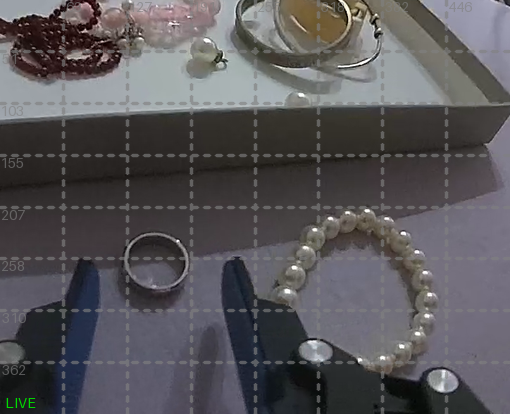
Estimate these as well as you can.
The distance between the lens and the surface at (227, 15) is 9.6 inches.
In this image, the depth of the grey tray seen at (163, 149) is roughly 5.7 inches.
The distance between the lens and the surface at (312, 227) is 6.3 inches.
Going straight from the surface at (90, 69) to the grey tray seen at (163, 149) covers 2.7 inches.
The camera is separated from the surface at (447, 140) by 8.7 inches.
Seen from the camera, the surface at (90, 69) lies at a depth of 7.0 inches.
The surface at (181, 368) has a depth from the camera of 4.8 inches.
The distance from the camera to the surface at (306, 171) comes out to 7.3 inches.
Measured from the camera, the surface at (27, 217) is 5.2 inches away.
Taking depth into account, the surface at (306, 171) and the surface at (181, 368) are 3.9 inches apart.
